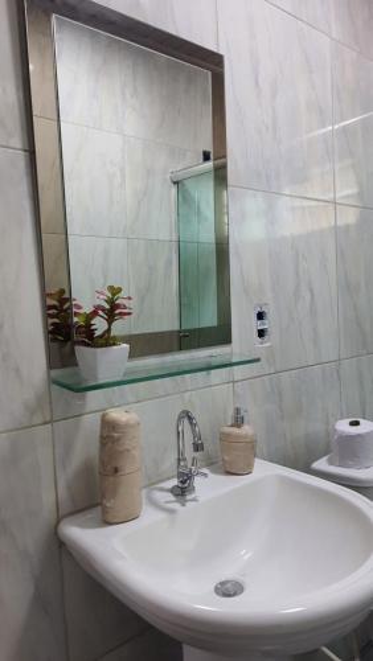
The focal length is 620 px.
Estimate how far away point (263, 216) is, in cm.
151.2
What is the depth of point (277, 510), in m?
1.30
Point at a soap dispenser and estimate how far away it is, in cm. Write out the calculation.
Position in the image: (238, 446)
Opposite edges: (237, 406), (238, 473)
Apparent span = √((238 - 237)² + (473 - 406)²) = 67 px
True span ≈ 14.5 cm
Distance = focal length · true span / apparent span = 620 · 14.5 / 67 = 134.2 cm
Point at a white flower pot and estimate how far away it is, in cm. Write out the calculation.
Position in the image: (102, 361)
Opposite edges: (78, 364), (127, 358)
Apparent span = √((127 - 78)² + (364 - 358)²) = 49 px
True span ≈ 9.1 cm
Distance = focal length · true span / apparent span = 620 · 9.1 / 49 = 115.1 cm
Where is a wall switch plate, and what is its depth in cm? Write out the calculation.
Position in the image: (262, 324)
Opposite edges: (261, 303), (262, 345)
Apparent span = √((262 - 261)² + (345 - 303)²) = 42 px
True span ≈ 10.4 cm
Distance = focal length · true span / apparent span = 620 · 10.4 / 42 = 153.5 cm
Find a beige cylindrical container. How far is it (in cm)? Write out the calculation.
Position in the image: (119, 466)
Opposite edges: (119, 409), (121, 522)
Apparent span = √((121 - 119)² + (522 - 409)²) = 113 px
True span ≈ 20.7 cm
Distance = focal length · true span / apparent span = 620 · 20.7 / 113 = 113.6 cm
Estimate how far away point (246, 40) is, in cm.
145.4
